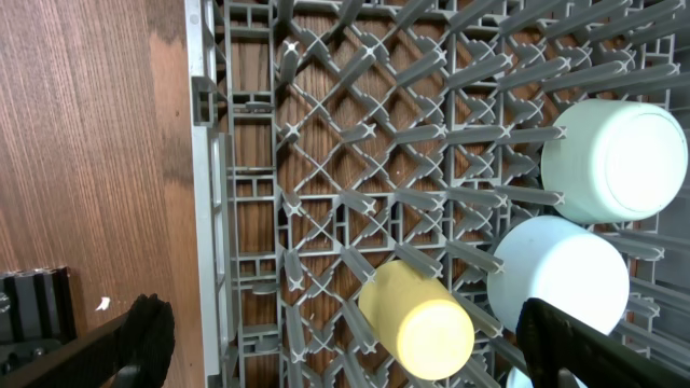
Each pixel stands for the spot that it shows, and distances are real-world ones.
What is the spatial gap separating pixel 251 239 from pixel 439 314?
6.85 inches

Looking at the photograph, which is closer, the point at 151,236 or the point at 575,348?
the point at 575,348

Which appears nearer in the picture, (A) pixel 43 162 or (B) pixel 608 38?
(A) pixel 43 162

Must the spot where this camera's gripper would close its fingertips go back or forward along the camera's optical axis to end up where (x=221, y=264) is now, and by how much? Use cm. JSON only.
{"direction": "forward", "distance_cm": 14.3}

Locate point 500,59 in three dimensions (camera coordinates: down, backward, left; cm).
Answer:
(-10.1, -25.9, -11.6)

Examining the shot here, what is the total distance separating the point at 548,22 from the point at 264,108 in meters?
0.29

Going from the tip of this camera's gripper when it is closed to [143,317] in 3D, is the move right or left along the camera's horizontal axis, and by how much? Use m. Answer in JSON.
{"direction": "left", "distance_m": 0.047}

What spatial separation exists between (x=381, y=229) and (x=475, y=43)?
0.629ft

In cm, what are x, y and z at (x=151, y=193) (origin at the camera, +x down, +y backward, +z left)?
(-0.1, -30.1, 16.8)

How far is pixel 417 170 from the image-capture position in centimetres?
33.2

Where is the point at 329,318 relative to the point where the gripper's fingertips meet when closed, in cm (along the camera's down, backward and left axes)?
(8.5, -24.0, 1.5)

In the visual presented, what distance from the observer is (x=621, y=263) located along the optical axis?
29.0cm

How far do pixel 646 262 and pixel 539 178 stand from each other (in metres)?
0.19

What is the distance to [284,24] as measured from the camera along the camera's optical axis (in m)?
0.29

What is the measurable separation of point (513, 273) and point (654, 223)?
0.23 metres

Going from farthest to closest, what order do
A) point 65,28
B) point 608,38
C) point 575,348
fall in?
point 608,38 → point 65,28 → point 575,348

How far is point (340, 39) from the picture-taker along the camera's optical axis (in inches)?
12.53

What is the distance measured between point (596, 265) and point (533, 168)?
10.1 centimetres

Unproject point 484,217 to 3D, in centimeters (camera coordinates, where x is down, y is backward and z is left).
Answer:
(2.1, -33.2, -13.2)

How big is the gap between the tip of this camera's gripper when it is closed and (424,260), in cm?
19.6

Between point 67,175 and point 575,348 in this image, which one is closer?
point 575,348

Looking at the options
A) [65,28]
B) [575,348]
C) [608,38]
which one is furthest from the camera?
[608,38]

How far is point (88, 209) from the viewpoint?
29.2 cm

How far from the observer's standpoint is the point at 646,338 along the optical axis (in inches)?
14.03

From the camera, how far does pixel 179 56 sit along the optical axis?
0.972ft

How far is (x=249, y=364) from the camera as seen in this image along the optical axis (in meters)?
0.32

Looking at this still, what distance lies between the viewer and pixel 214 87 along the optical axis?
229 mm
